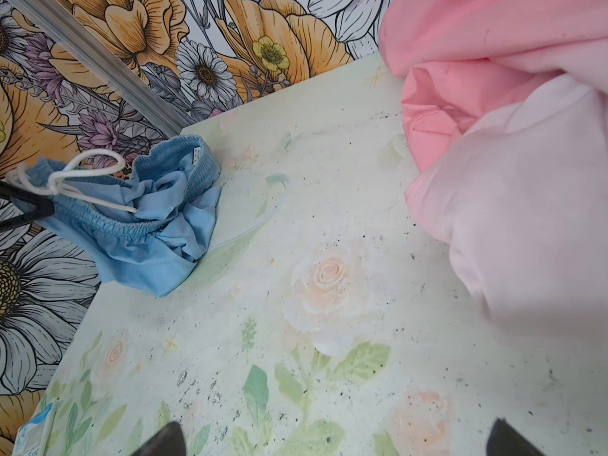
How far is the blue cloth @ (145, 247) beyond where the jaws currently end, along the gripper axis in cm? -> 34.3
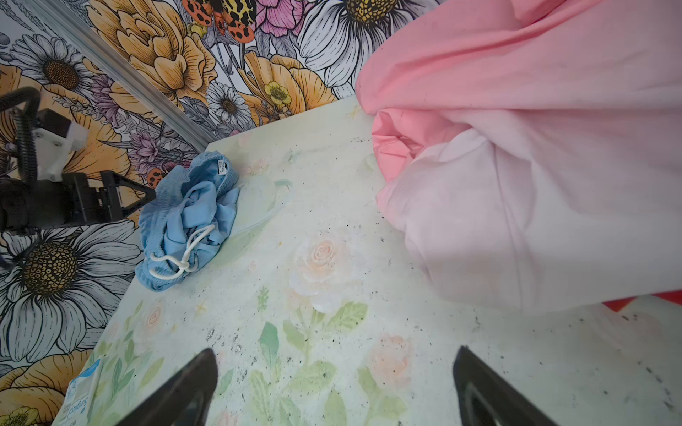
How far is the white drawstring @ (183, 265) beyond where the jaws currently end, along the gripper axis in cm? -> 29.2
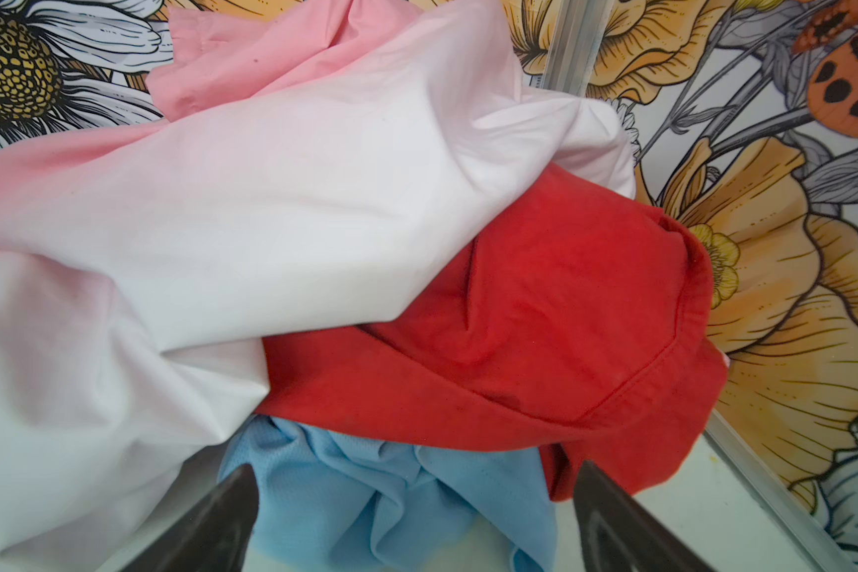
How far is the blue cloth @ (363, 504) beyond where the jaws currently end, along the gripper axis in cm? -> 2.4
